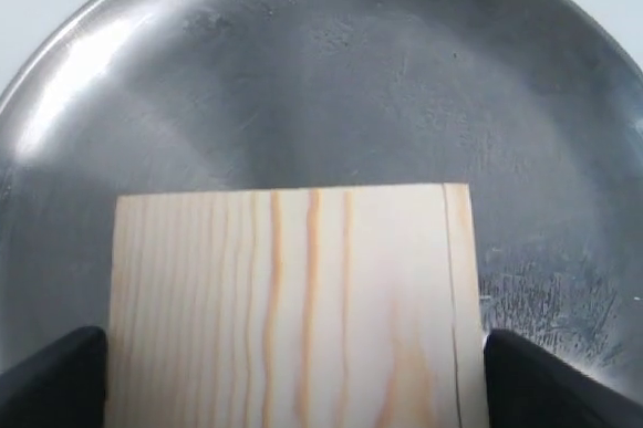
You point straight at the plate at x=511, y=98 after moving 80mm right and 53mm up.
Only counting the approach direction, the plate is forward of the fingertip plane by 102mm.
